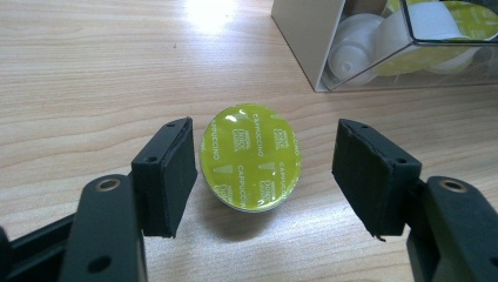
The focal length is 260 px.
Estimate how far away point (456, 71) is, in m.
0.201
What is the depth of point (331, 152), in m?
0.181
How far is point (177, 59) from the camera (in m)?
0.210
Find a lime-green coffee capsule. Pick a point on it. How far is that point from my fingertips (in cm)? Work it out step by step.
Where the fingertips would meet: pixel (271, 145), depth: about 11.2 cm
Lime-green coffee capsule: pixel (249, 146), depth: about 12.5 cm
Ahead = object depth - fingertip depth = 12.5 - 11.2 = 1.3 cm
Right of the fingertips: about -1.0 cm
Down from the fingertips: about 0.1 cm
Distance = sqrt(ahead^2 + right^2 + down^2) = sqrt(1.3^2 + (-1.0)^2 + 0.1^2) = 1.6 cm
